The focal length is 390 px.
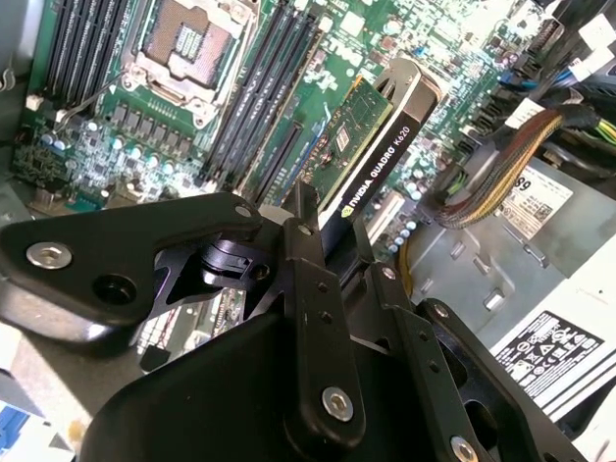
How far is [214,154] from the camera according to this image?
0.308 metres

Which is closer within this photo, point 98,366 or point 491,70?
point 98,366

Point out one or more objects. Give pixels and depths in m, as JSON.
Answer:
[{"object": "gpu", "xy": [372, 152], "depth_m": 0.125}]

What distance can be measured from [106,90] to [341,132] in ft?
0.736

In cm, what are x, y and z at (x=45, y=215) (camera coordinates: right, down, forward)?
(-20.6, -1.2, 30.1)

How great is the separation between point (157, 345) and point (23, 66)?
0.722 feet

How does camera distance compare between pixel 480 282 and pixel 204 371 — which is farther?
pixel 480 282

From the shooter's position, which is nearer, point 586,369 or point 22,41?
point 586,369

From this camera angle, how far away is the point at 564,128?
24.7 centimetres

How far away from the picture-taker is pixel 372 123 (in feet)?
0.410

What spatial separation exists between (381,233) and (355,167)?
0.230m

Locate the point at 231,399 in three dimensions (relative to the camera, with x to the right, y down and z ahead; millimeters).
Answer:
(-12, 27, 63)

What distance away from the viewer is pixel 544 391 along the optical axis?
24.5cm

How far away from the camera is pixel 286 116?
29.9cm

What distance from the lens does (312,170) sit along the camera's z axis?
15.8cm

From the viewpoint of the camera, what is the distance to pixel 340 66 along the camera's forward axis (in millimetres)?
284

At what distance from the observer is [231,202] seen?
0.112 meters

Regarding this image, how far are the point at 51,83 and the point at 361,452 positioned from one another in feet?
1.065
